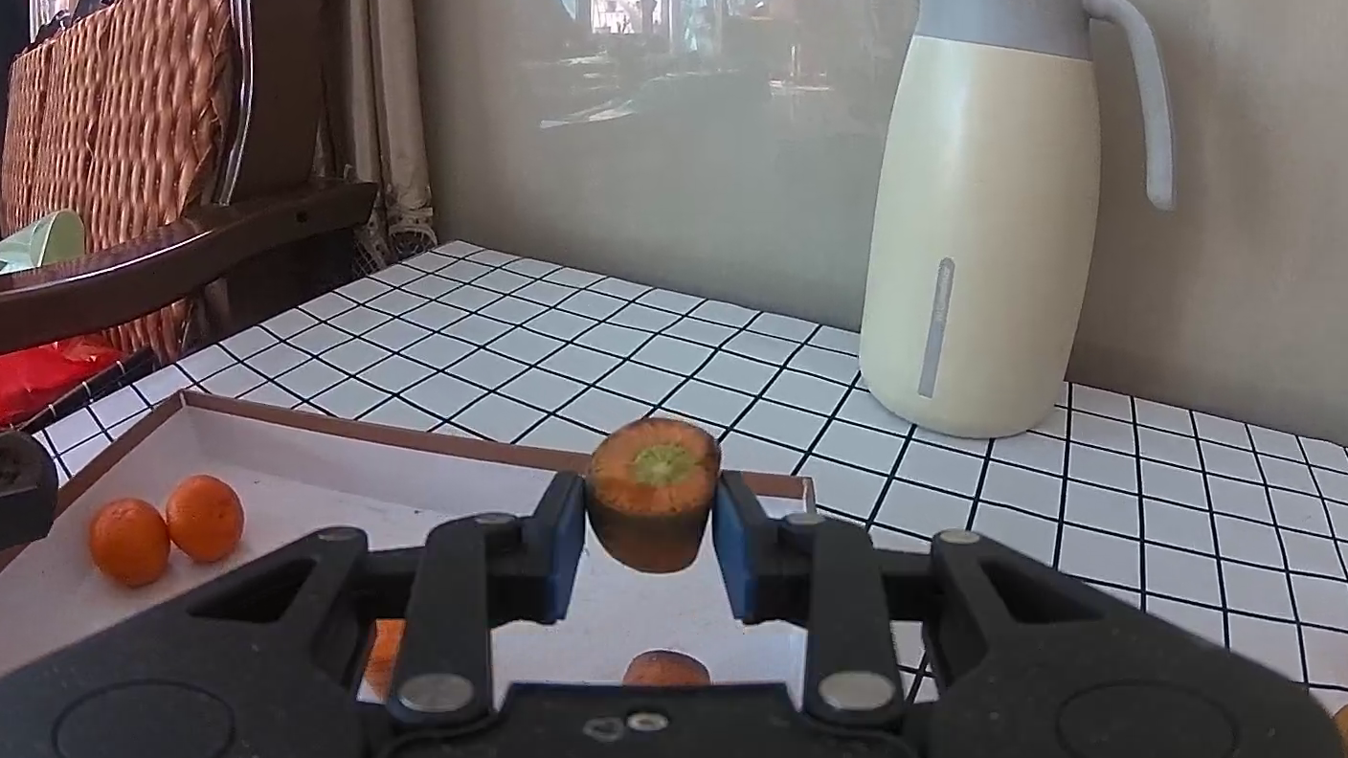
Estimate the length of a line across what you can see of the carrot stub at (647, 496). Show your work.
True size ≈ 3.2 cm
Opposite edges: (630, 568), (667, 419)
Size in the image = √((667 - 630)² + (568 - 419)²) = 154 px
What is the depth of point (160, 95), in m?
0.640
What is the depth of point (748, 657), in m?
0.246
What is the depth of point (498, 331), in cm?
51.1
